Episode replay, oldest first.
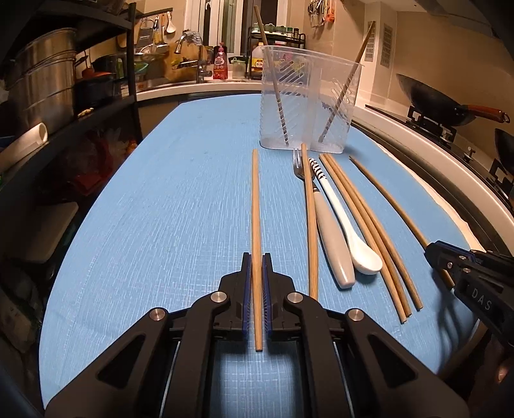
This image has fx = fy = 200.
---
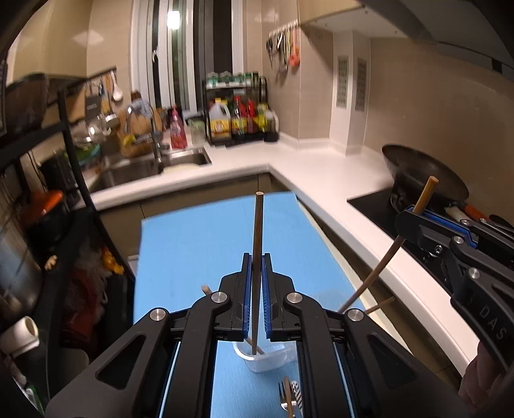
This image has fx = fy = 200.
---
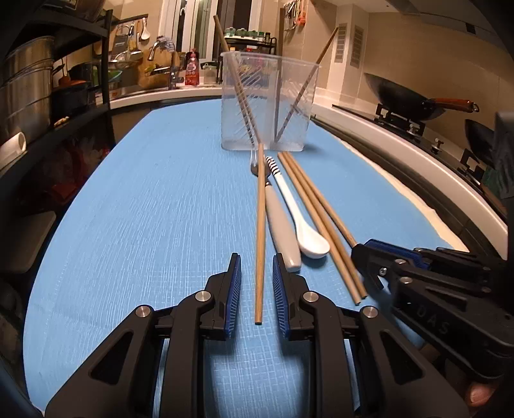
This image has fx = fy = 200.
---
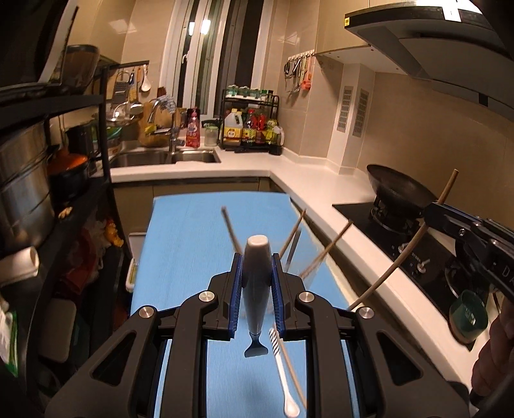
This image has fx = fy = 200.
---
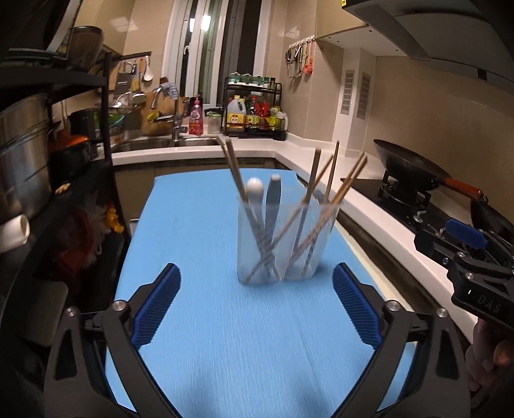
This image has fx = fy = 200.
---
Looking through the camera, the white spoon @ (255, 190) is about 23 centimetres away.
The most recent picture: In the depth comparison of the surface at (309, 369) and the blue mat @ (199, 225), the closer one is the surface at (309, 369).
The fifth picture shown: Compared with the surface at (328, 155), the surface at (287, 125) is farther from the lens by 22 centimetres.
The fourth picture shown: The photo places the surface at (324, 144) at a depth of 116 centimetres.
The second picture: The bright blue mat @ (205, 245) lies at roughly 52 centimetres from the camera.
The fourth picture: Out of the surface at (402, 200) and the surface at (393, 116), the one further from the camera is the surface at (393, 116).
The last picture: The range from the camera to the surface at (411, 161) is 64 centimetres.
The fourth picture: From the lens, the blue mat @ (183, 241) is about 52 centimetres away.
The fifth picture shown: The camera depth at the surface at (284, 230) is 27 centimetres.
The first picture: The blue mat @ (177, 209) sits 17 centimetres from the camera.
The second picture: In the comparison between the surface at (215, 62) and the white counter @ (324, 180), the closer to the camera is the white counter @ (324, 180).
